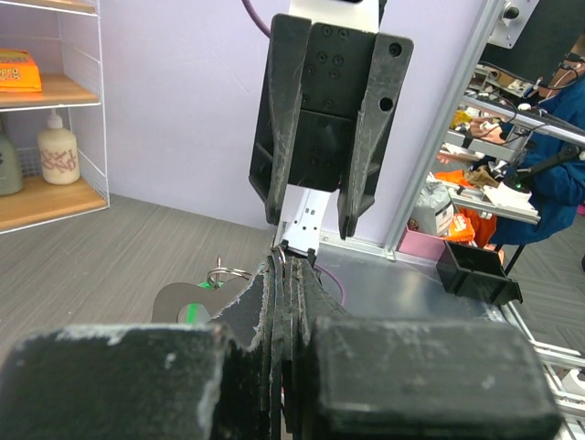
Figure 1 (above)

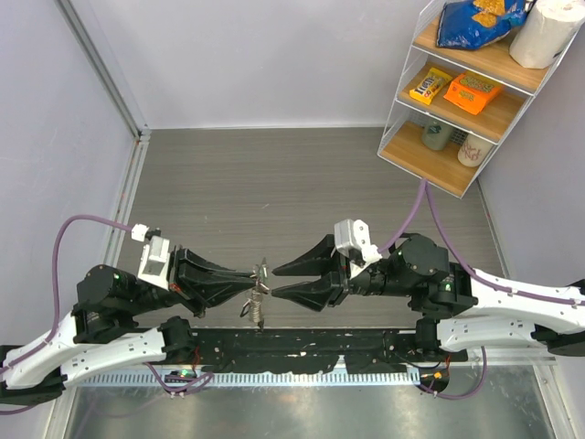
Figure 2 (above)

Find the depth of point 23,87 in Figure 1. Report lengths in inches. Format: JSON {"answer_in": 25.7}
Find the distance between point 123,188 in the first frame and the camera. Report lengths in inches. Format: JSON {"answer_in": 35.8}
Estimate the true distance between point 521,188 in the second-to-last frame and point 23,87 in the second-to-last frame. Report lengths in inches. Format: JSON {"answer_in": 58.8}
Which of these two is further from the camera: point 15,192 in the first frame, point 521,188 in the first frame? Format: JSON {"answer": "point 521,188 in the first frame"}
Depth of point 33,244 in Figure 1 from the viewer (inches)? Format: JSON {"answer_in": 26.7}
